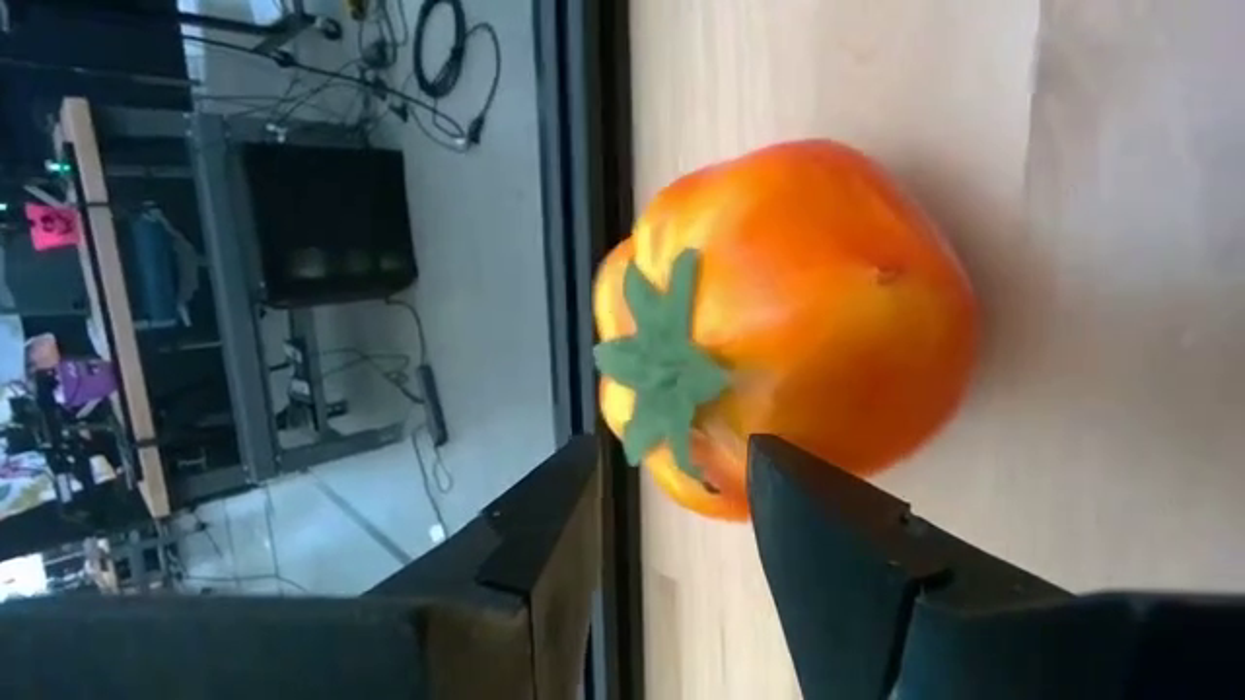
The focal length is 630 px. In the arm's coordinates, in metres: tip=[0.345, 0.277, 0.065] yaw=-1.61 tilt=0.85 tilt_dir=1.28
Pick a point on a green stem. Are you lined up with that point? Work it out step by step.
Green stem: pixel (666, 366)
Going straight down, the gripper lands at: (711, 457)
Error right in the image ~ -0.010 m
Error up in the image ~ 0.016 m
Image right, in the arm's axes = (cos(yaw), sin(yaw)) = (cos(-1.61), sin(-1.61)) = (-0.039, -0.999)
Image up, in the arm's axes = (-sin(yaw), cos(yaw)) = (0.999, -0.039)
Move = error right * image right + error up * image up = -0.010 * (-0.039, -0.999) + 0.016 * (0.999, -0.039) = (0.016, 0.009) m
New position = tip + move = (0.345, 0.277) + (0.016, 0.009) = (0.361, 0.286) m
Distance to move = sqrt(0.016**2 + 0.009**2) = 0.018 m
Lined up (within 0.02 m)? 0.018 < 0.02, so yes
